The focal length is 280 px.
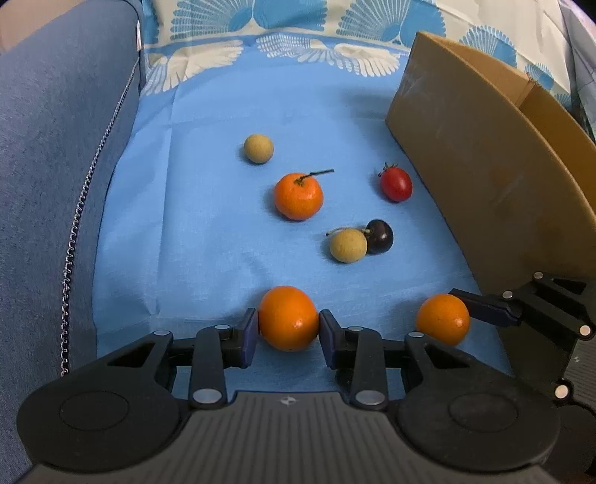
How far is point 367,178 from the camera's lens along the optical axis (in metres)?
0.261

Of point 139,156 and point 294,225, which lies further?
point 139,156

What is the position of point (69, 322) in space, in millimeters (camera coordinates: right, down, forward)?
(-146, 49, 134)

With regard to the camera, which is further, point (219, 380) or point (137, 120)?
point (137, 120)

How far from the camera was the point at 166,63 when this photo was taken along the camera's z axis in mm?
364

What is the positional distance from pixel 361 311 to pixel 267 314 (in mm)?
81

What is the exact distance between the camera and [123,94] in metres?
0.259

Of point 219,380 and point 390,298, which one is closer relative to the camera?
point 219,380

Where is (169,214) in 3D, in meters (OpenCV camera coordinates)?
(-0.102, -0.029, 0.217)

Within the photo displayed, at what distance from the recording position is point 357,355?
82 mm

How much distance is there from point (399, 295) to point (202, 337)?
160 millimetres

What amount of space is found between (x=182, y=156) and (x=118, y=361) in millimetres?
230

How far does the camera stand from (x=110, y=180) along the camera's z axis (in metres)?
0.241

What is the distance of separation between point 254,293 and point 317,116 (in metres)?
0.224

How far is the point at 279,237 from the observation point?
217 millimetres

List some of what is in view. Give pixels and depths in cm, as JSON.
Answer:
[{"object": "fan-patterned pillow", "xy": [298, 22], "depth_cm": 37.7}, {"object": "dark cherry", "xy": [379, 236], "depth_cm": 20.7}, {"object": "cardboard box", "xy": [484, 164], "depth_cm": 18.8}, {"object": "red tomato", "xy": [395, 184], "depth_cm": 23.9}, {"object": "blue cloth", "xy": [209, 208], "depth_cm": 22.4}]

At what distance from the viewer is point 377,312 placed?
0.638 feet

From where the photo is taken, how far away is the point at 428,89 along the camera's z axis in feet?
0.738
